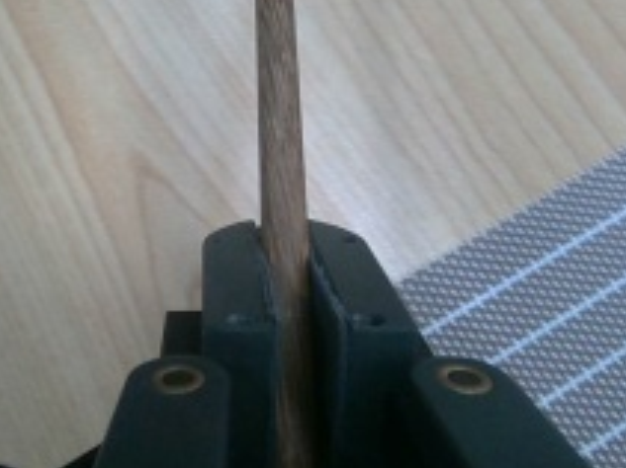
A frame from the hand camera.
Operator: Checking: how far is the stick near [277, 108] from my camera right now (centimeters)? Round it. Just the number.
Robot: 11
Operator: closer one? the spot at [179, 256] / the spot at [541, 66]
Robot: spot at [179, 256]
Operator: which one closer to camera, the spot at [508, 401] or the spot at [57, 93]?
Robot: spot at [508, 401]
Operator: Tell me: the spot at [449, 134] or the spot at [87, 342], which is nearer the camera?
Robot: spot at [87, 342]
Operator: Tell me how far into the scene the spot at [75, 108] sits, measured from the camera. Measure in centimeters. Round it. Just the number.
Robot: 15
